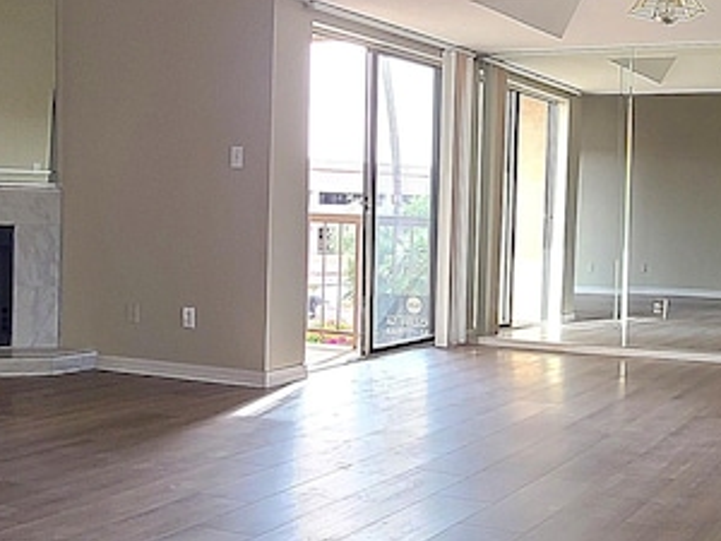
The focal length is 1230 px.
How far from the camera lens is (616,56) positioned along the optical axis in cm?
926

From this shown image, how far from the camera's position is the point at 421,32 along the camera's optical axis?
8257mm

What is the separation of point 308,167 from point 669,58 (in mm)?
3391

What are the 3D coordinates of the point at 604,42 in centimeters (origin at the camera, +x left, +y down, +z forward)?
(-174, -164, 899)

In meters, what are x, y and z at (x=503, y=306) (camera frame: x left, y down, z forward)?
(-1.10, 0.28, 9.70)

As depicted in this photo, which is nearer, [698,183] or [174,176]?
[174,176]

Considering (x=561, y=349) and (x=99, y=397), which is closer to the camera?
(x=99, y=397)

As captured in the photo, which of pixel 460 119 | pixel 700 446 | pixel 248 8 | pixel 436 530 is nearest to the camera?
pixel 436 530

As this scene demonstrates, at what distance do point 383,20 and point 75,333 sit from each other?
2.74 metres

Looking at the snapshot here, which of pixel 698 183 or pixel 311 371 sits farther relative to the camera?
pixel 698 183

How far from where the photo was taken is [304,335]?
728cm

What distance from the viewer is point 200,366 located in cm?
700

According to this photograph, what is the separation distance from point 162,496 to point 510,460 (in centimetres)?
158

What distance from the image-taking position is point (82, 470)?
183 inches

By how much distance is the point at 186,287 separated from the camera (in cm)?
702

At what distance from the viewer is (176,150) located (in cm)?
702

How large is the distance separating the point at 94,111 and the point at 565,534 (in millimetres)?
4309

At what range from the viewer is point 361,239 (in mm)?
8425

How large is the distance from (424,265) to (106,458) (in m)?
4.56

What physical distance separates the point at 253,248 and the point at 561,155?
3.85 m

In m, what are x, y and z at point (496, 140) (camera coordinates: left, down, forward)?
(-1.03, -0.99, 9.49)

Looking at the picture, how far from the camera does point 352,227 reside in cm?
845

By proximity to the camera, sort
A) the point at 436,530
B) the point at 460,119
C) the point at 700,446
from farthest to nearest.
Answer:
the point at 460,119, the point at 700,446, the point at 436,530
